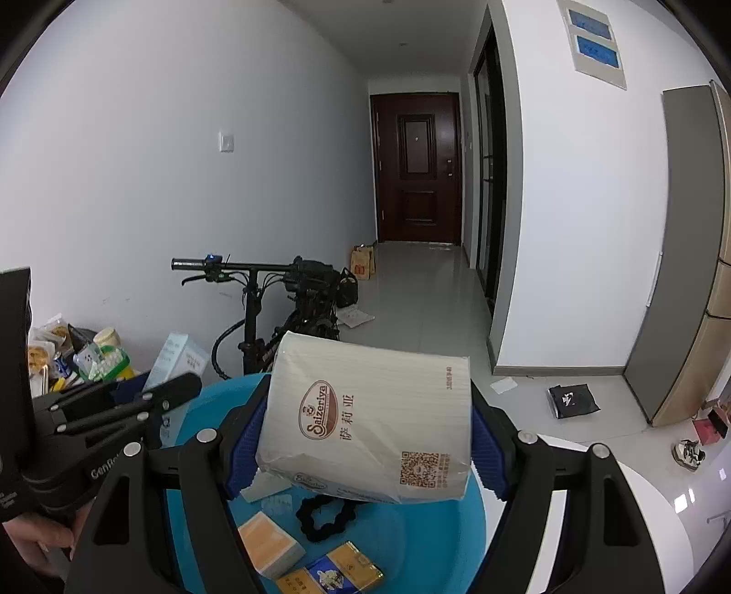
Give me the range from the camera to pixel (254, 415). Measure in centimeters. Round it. Estimated at 9 centimeters.
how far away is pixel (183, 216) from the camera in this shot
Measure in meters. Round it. Depth: 0.86 meters.
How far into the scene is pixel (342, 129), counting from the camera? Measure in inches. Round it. About 92 inches.
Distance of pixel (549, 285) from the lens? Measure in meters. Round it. Estimated at 1.16 meters.
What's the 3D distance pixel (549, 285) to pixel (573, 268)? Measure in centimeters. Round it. Just about 15 centimeters.
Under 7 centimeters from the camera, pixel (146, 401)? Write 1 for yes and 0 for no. 0
